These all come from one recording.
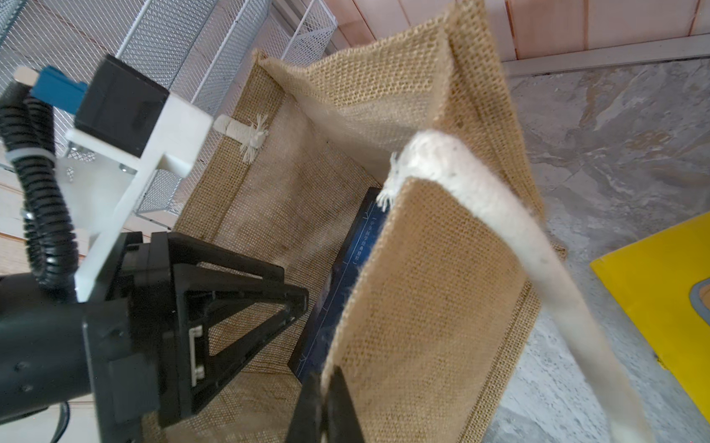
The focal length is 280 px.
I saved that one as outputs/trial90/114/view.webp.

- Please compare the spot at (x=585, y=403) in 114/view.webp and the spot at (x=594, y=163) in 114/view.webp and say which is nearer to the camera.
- It looks like the spot at (x=585, y=403) in 114/view.webp is nearer.
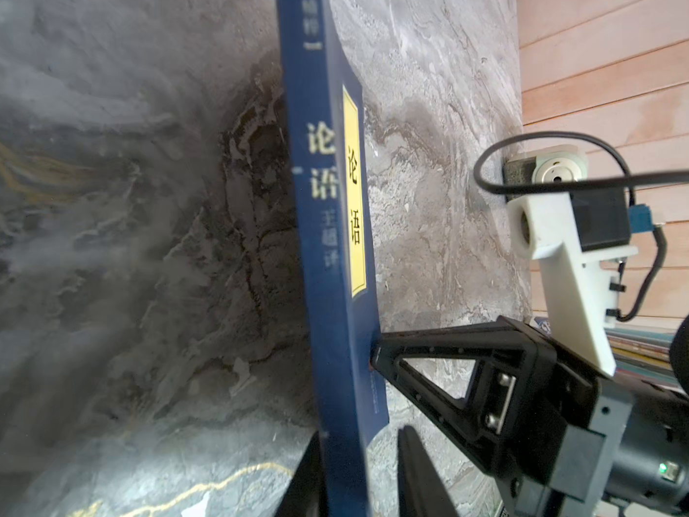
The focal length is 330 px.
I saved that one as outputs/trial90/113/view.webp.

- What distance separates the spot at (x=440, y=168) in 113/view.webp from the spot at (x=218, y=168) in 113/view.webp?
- approx 0.197 m
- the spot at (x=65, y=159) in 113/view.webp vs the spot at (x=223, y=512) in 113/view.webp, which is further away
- My answer is the spot at (x=223, y=512) in 113/view.webp.
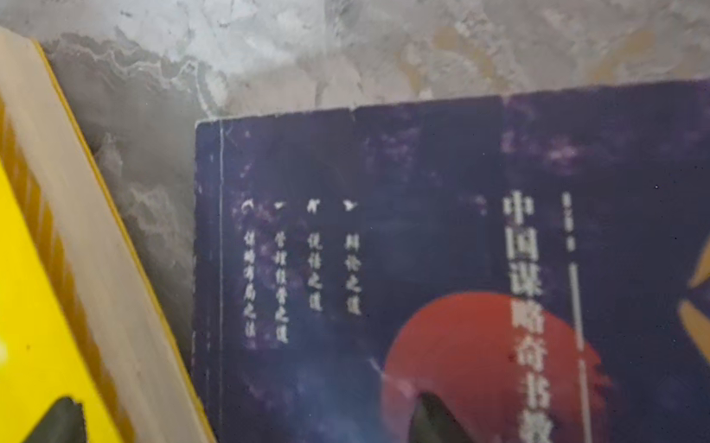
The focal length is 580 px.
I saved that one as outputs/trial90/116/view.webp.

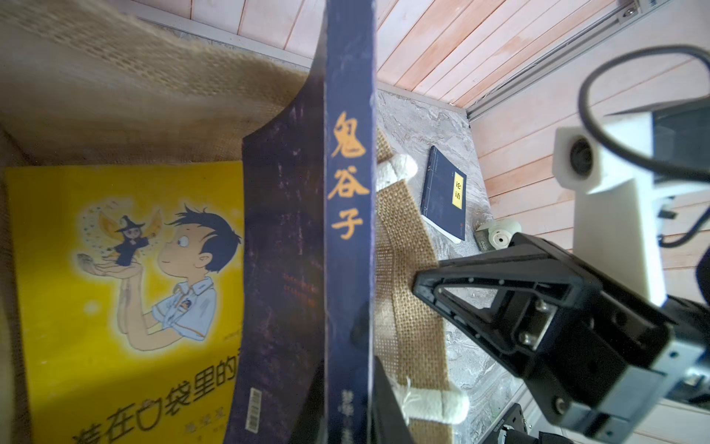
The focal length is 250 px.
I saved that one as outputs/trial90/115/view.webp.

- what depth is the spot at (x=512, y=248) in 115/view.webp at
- Estimated at 0.156 m.
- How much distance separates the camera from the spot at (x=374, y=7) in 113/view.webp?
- Depth: 0.207 m.
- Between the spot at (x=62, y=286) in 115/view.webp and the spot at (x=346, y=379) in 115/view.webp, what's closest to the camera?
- That's the spot at (x=346, y=379) in 115/view.webp.
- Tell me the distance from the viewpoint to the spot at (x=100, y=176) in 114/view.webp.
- I'd say 0.110 m.
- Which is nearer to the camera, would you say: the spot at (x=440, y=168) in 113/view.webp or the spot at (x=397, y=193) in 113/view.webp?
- the spot at (x=397, y=193) in 113/view.webp
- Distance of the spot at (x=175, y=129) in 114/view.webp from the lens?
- Depth: 0.116 m.
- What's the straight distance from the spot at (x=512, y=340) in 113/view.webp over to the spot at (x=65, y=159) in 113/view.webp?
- About 0.176 m, straight-line.
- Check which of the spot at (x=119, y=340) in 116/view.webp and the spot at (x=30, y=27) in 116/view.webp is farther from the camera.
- The spot at (x=30, y=27) in 116/view.webp is more distant.
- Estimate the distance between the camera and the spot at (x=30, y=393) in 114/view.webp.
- Its depth is about 0.093 m.
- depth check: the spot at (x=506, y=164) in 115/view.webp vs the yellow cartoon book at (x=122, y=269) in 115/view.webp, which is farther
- I'd go with the spot at (x=506, y=164) in 115/view.webp.
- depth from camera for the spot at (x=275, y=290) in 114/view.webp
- It's roughly 0.155 m from the lens.
